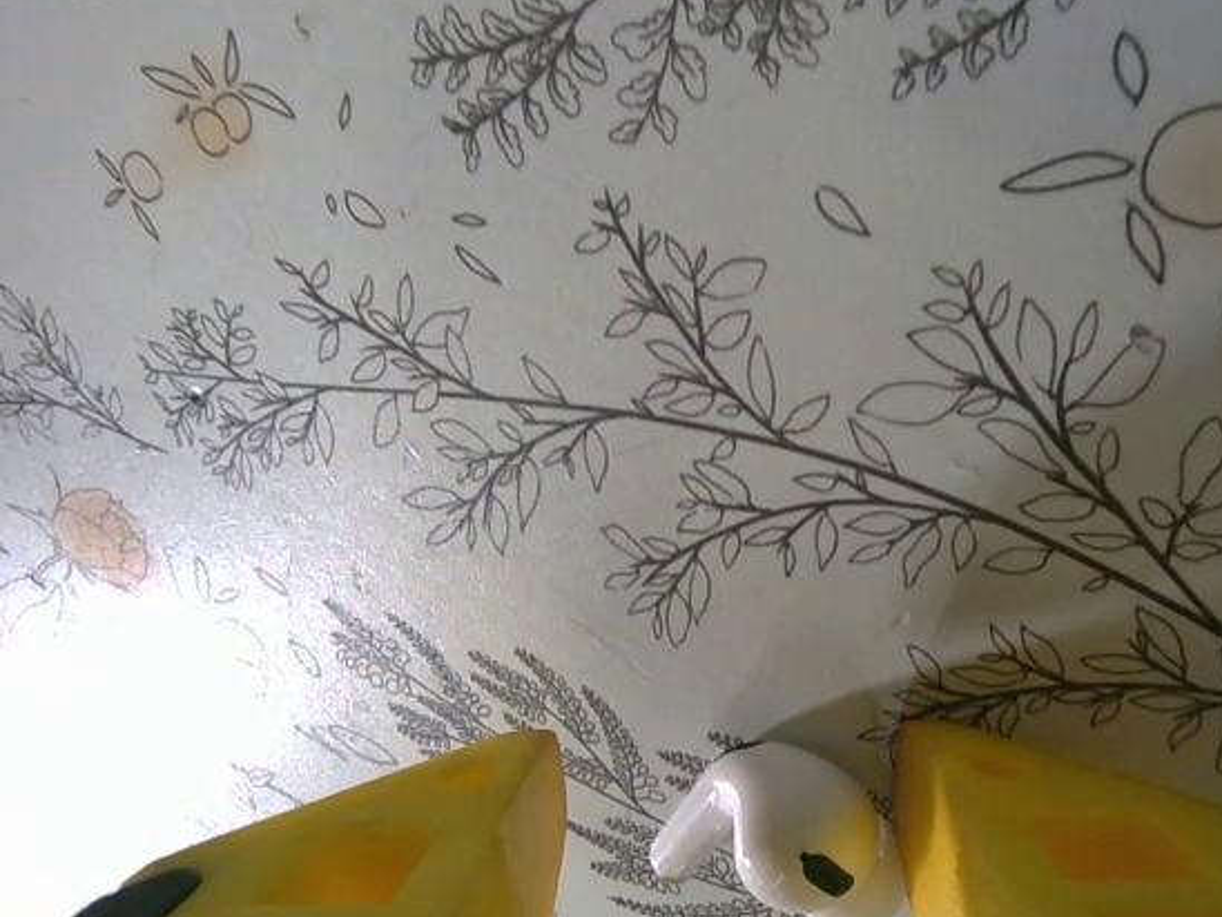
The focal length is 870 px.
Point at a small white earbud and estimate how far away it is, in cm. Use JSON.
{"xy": [815, 851], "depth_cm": 9.2}
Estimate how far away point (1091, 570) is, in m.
0.08
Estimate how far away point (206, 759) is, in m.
0.14
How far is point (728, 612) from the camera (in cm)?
9.3
